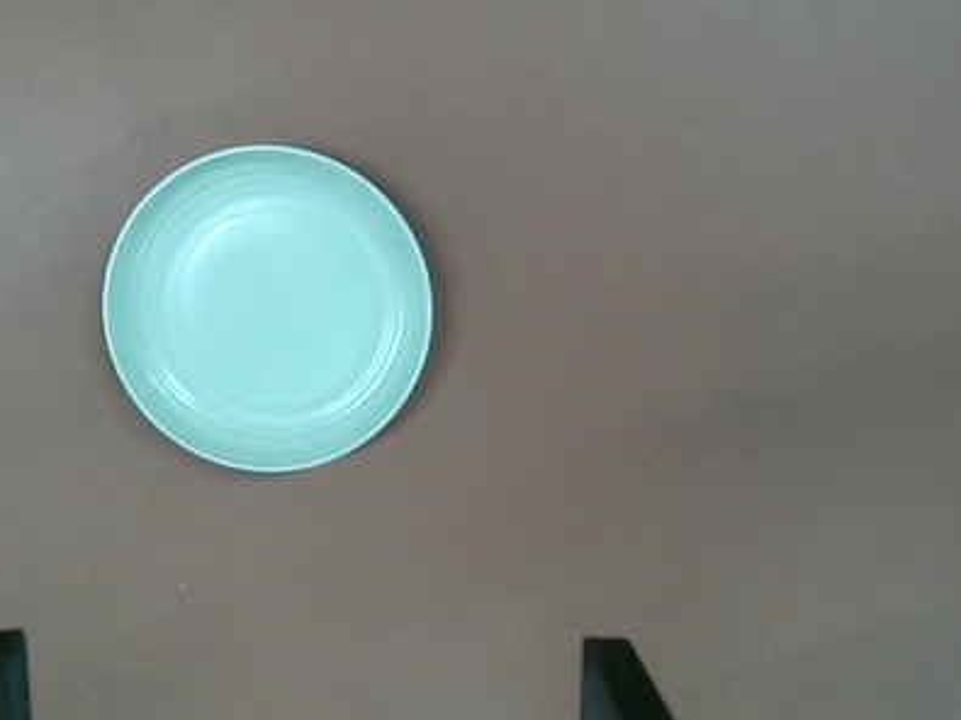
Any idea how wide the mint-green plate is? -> 7.9 in wide.
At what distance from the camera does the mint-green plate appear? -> That's 23.2 in.
